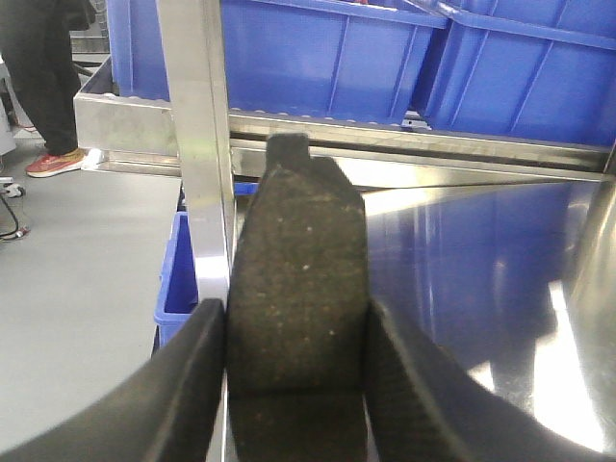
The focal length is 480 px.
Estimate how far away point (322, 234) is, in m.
0.106
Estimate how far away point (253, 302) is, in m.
0.107
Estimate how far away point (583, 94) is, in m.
0.726
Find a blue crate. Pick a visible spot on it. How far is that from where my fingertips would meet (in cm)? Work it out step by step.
Where the fingertips would meet: at (300, 329), depth ≈ 12.0 cm
Blue crate: at (499, 76), depth ≈ 69.7 cm
Forward = object depth - fingertip depth = 69.7 - 12.0 = 57.7 cm
Right of the fingertips ≈ 28.9 cm
Down from the fingertips ≈ -22.4 cm
Distance = √(forward² + right² + down²) = √(57.7² + 28.9² + (-22.4)²) = 68.3 cm
